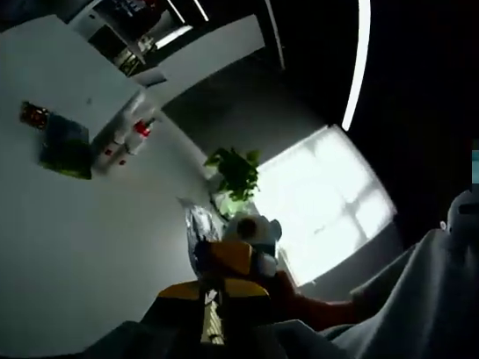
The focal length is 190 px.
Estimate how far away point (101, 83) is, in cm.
52.2
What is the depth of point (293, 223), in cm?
238.9
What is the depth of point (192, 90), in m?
3.399
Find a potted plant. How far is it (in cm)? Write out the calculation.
Position in the image: (235, 180)
Edge pixels: (213, 181), (257, 183)
Size in the image = √((257 - 213)² + (183 - 181)²) = 44 px
Real size ≈ 29.0 cm
Depth = focal length · real size / size in the image = 190 · 29.0 / 44 = 125.2 cm
